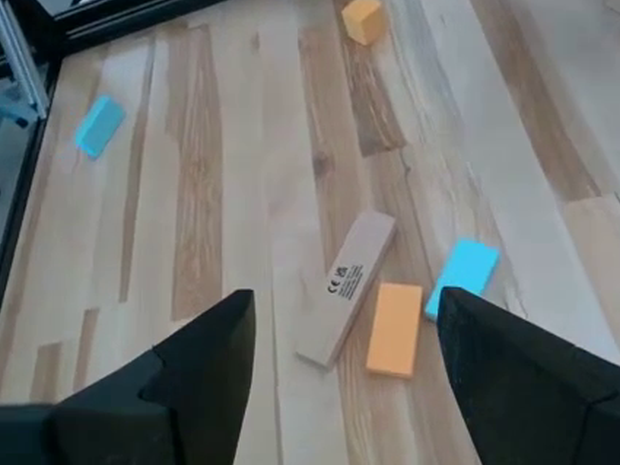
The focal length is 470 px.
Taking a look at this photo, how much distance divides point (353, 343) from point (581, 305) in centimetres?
15.2

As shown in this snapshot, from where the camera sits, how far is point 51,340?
0.414m

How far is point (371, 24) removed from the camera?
462mm

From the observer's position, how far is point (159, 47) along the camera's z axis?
57.7cm

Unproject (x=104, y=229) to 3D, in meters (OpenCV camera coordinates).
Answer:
(-0.202, -0.003, 0.458)

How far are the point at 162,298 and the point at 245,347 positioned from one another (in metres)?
0.328

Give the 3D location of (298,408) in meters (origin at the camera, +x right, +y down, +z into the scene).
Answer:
(-0.008, 0.122, 0.327)

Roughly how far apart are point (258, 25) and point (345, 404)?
428 mm

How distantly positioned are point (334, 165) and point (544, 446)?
0.361 metres

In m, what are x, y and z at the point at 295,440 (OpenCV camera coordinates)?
(-0.010, 0.141, 0.317)

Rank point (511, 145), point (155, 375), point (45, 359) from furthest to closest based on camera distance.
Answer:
point (45, 359), point (511, 145), point (155, 375)

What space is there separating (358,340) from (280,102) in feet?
0.838

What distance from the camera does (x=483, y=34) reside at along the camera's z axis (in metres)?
0.440

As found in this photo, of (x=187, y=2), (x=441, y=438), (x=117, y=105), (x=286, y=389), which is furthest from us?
(x=187, y=2)

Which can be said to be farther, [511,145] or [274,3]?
[274,3]

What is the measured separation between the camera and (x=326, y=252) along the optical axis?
14.89 inches

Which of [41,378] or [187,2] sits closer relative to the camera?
[41,378]

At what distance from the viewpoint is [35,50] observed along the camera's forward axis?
0.600 meters

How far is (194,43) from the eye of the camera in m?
0.561

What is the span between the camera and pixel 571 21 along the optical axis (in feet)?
1.374

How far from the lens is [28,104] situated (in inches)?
22.61

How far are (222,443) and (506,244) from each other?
0.999ft

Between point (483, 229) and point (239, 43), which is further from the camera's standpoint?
point (239, 43)
